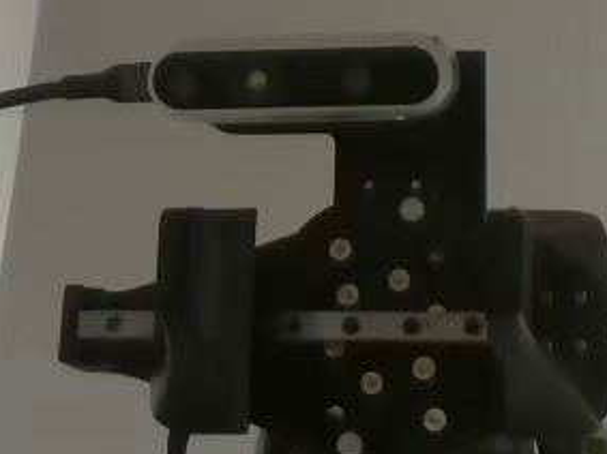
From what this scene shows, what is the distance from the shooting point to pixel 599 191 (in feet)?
3.54

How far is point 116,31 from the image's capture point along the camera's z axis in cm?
105.3

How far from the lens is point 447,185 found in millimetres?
349

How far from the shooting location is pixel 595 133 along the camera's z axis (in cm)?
106.4
